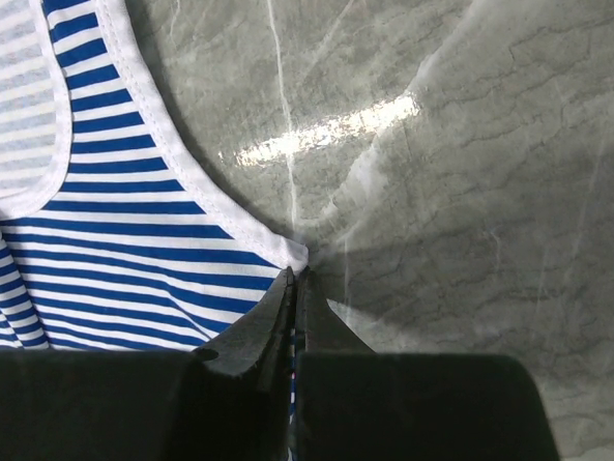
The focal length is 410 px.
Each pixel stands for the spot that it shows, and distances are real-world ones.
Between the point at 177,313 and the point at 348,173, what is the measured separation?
103mm

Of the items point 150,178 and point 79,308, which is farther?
point 79,308

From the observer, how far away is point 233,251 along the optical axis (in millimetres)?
157

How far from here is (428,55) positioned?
11.0 centimetres

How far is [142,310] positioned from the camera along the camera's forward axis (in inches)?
7.57

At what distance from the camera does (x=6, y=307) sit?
231mm

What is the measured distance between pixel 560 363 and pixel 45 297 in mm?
247

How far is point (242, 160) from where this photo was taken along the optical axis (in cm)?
14.8

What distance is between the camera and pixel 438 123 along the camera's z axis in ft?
0.38

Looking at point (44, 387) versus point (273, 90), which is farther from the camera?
point (273, 90)

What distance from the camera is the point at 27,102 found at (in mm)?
183

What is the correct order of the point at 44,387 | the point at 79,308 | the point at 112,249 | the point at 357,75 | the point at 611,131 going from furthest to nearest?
the point at 79,308, the point at 112,249, the point at 357,75, the point at 611,131, the point at 44,387

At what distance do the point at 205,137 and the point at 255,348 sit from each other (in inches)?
3.85

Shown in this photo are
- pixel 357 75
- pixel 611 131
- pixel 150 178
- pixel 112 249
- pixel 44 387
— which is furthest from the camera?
pixel 112 249

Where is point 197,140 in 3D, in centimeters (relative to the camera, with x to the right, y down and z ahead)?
(-4.2, -3.4, 15.5)

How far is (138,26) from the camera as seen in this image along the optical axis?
0.15 meters

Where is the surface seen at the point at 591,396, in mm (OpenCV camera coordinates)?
(84, 49, 118)

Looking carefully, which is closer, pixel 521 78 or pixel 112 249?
pixel 521 78

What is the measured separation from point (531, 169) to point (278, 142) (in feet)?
0.26

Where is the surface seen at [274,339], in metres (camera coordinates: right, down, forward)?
(-0.007, 0.023, 0.086)

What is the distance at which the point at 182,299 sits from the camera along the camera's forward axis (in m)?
0.18

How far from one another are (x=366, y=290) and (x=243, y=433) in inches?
3.54

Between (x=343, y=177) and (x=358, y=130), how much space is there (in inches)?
0.63
